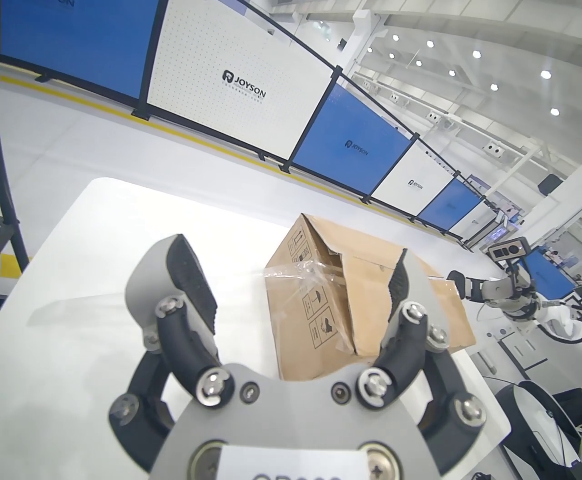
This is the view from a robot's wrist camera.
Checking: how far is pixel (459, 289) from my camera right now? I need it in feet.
1.4
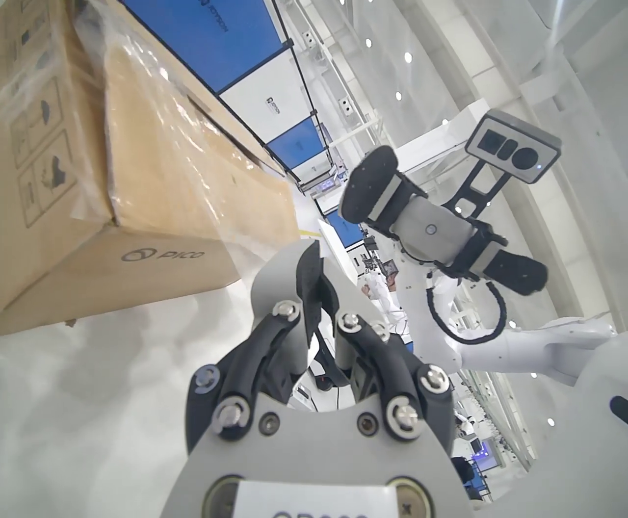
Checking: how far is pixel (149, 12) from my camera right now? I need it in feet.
5.3
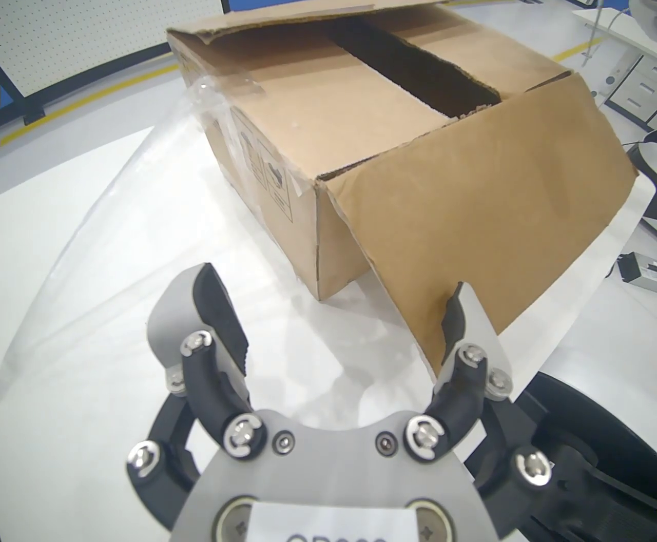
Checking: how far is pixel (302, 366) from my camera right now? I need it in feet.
0.7
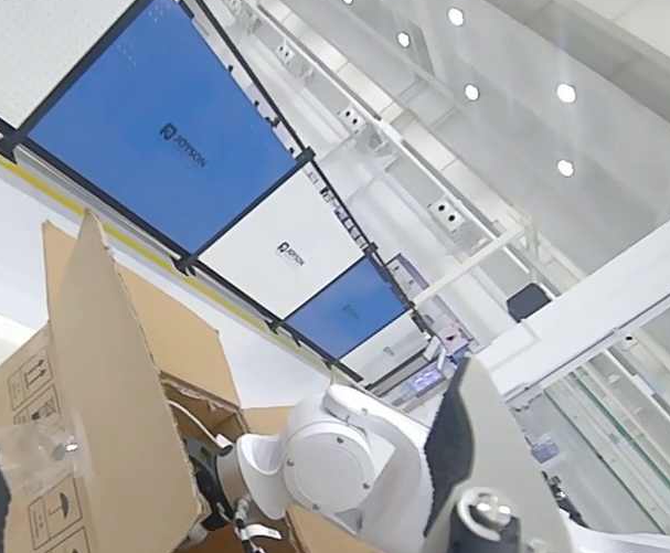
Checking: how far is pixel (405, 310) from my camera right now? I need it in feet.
19.1
